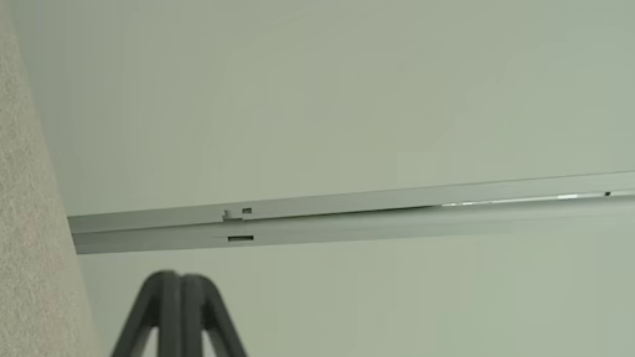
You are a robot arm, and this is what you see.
Q: Is point [135, 37] less than 10 in from the camera? (Y/N)
A: N
Q: Which is farther from the spot the photo was taken from, point [614, 234] or point [175, 123]? Reply in plain English.
A: Point [614, 234] is the more distant one.
Q: Say the depth of point [600, 198]. Measure in inches. Reply in plain English.
A: I'd estimate 28.7 in.
Q: Tell me how far into the scene point [207, 145] sits, measured from the camera. Measure in inches. Reply in plain English.
A: Roughly 25.0 in from the viewpoint.
Q: Tell me the distance from the viewpoint to point [98, 36]. Measure in inches. Reply in plain English.
A: Roughly 22.2 in from the viewpoint.
Q: Roughly how far is point [175, 123] from point [98, 36] in the actual scene, in inches? Reply in plain English.
A: It comes to 4.5 in.
